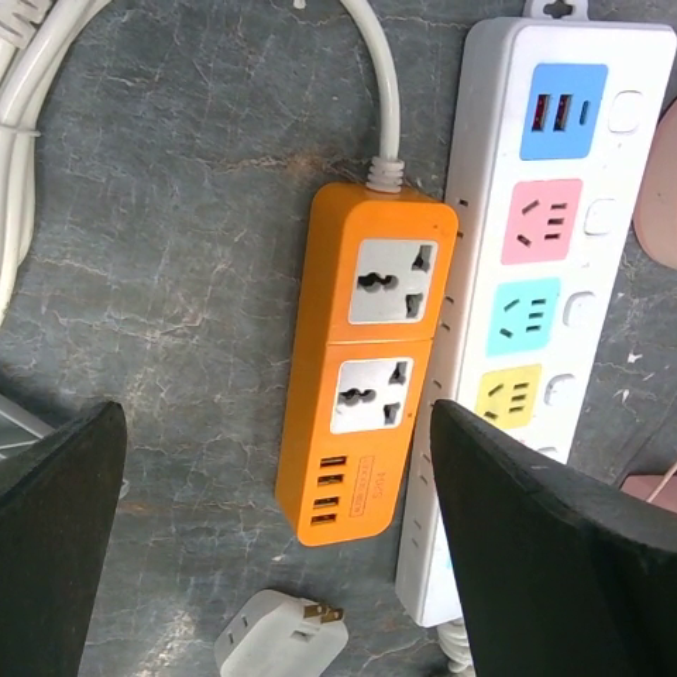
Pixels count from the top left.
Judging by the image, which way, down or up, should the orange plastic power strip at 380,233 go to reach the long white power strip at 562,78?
Up.
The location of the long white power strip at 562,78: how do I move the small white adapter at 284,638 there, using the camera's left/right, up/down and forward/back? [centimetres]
Right by 10.1 cm / up by 25.5 cm / back by 10.4 cm.
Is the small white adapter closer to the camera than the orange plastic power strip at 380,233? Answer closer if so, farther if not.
Farther.
